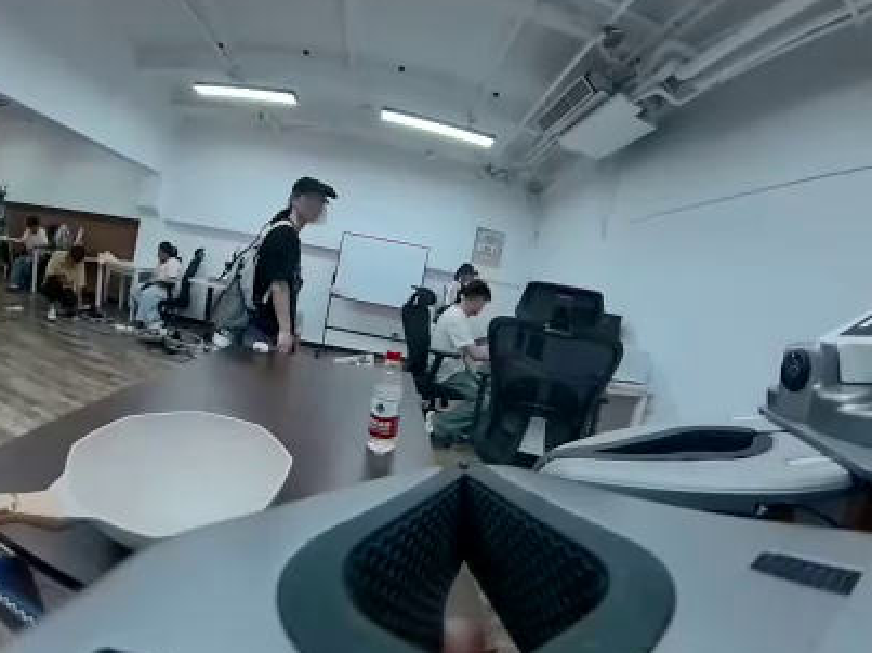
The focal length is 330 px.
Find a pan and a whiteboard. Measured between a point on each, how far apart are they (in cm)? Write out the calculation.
Pan: at (169, 474), depth ~ 40.7 cm
Whiteboard: at (377, 269), depth ~ 492.4 cm
Offset in the image plane ~ 120.2 cm
Depth offset = 492.4 - 40.7 = 451.7 cm
Straight-line distance = sqrt(offset in the image plane**2 + depth offset**2) = sqrt(120.2**2 + 451.7**2) = 467.4 cm
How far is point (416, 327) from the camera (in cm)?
283.6
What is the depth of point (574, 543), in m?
0.061
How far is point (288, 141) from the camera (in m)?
4.517
